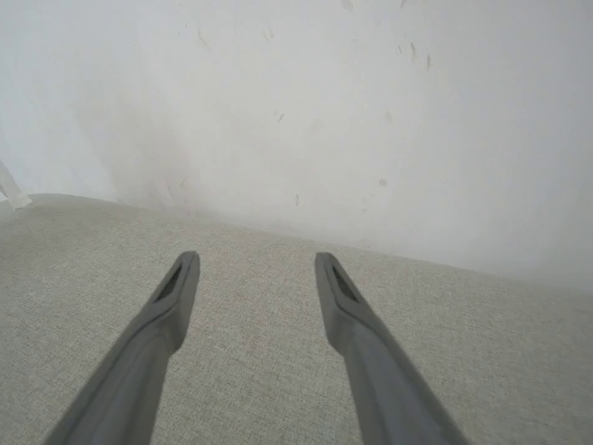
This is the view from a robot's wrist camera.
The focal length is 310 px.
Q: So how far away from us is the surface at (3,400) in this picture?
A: 17.0 cm.
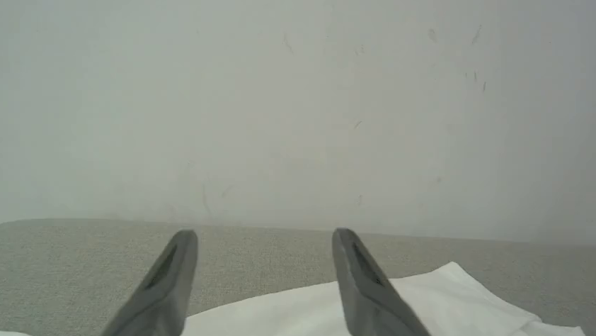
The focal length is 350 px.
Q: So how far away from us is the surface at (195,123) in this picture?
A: 54.1 cm.
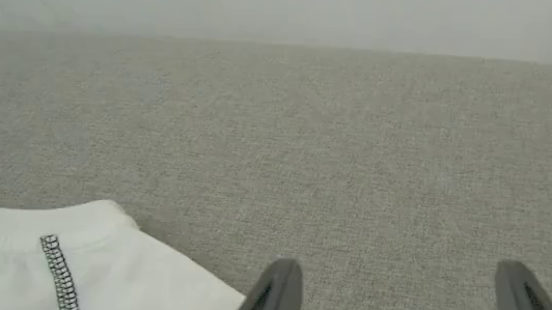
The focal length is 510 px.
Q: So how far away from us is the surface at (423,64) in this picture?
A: 36.6 cm.
